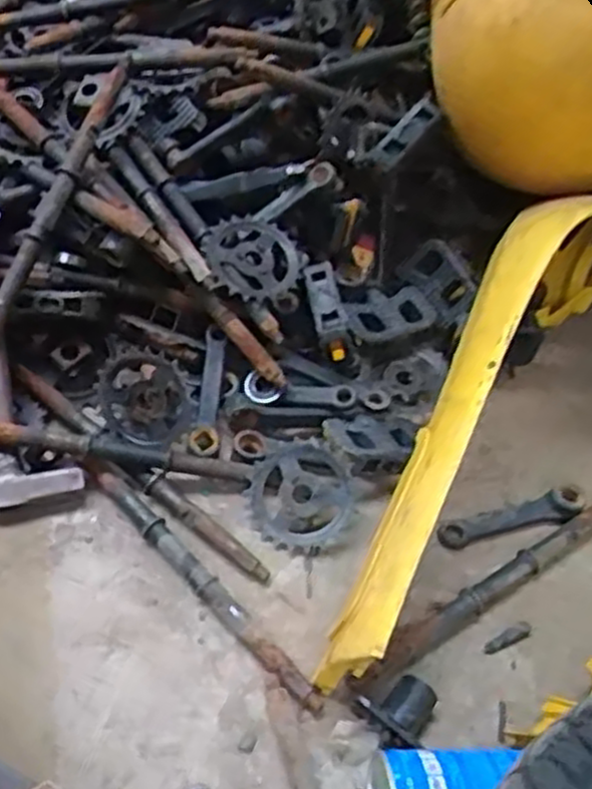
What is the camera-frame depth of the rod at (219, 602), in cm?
58.4
